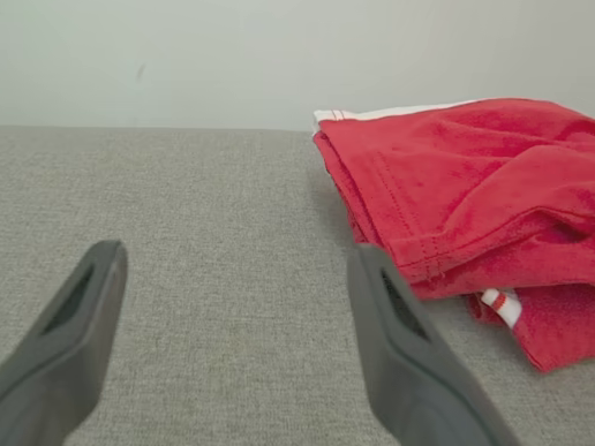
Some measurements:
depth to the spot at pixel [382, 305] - 90 mm
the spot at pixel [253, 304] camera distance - 252 mm
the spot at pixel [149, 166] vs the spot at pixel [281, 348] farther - the spot at pixel [149, 166]
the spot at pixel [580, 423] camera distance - 222 mm
